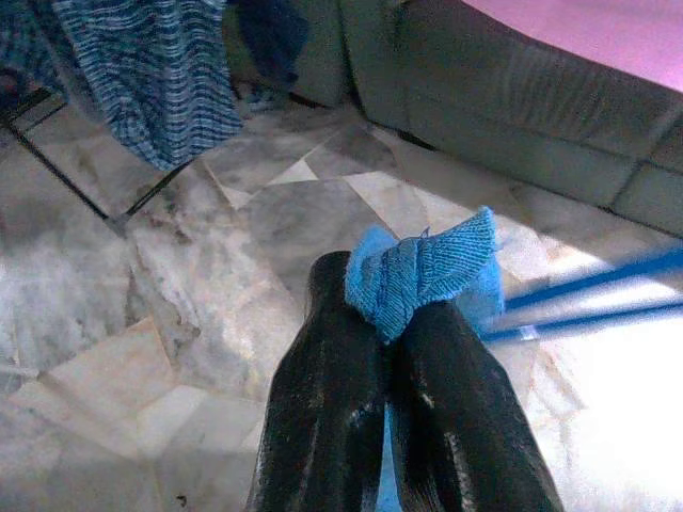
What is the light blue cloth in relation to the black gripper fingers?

The light blue cloth is held between the tips of the black gripper fingers.

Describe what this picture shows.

A black gripper holds a piece of light blue fabric above a marble-look floor, with a greenish-grey sofa behind and patterned cloth hanging at the upper left.

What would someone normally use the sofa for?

Sitting or lounging on

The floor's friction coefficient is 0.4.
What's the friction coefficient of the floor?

0.4

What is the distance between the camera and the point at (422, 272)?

About 0.072 metres.

